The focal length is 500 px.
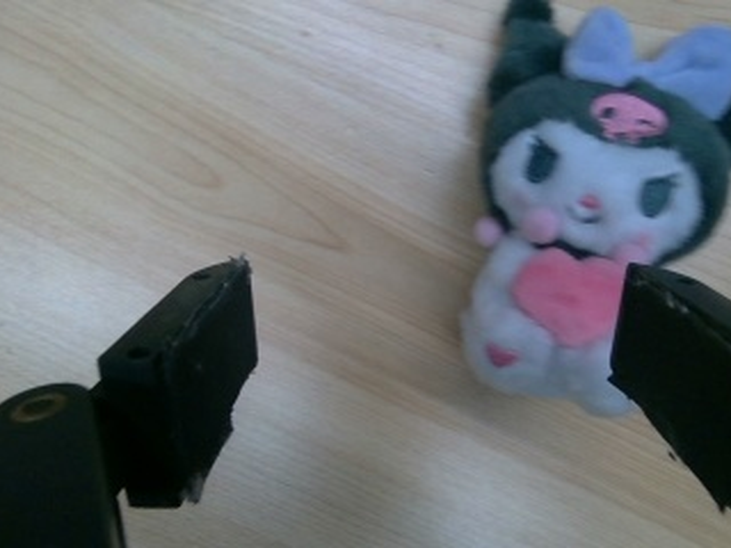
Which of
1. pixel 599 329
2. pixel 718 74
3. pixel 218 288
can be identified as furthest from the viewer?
pixel 718 74

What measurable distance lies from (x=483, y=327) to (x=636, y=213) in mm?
51

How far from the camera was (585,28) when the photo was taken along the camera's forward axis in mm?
141

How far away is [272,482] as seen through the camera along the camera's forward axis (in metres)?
0.174

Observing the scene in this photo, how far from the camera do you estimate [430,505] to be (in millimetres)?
173

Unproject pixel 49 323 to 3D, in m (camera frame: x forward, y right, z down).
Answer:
(0.175, -0.108, 0.017)

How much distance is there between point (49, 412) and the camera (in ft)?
0.213

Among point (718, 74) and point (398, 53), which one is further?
point (398, 53)

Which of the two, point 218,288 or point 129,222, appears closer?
point 218,288

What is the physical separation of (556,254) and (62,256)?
0.161 meters

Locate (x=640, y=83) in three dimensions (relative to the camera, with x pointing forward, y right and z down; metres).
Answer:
(0.139, 0.080, -0.055)

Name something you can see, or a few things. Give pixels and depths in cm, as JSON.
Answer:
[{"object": "plush toy", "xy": [595, 215], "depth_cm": 13.0}]

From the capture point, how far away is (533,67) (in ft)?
0.501

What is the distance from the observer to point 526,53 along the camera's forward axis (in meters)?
0.155

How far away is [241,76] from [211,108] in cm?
1.5

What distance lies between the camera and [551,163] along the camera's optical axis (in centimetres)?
13.3

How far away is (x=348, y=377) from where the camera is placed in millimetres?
174

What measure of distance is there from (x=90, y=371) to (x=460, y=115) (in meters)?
0.157
